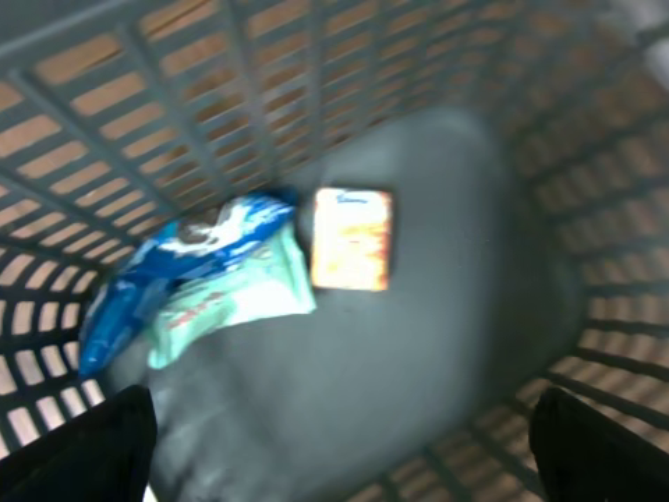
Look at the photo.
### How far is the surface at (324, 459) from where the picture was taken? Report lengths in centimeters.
33.3 cm

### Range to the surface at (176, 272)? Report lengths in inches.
11.6 in

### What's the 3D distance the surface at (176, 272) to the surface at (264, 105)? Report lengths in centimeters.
12.6 cm

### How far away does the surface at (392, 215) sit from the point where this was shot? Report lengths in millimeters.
362 mm

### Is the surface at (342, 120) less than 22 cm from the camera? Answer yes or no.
no

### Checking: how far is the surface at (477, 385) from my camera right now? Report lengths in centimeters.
34.4 cm

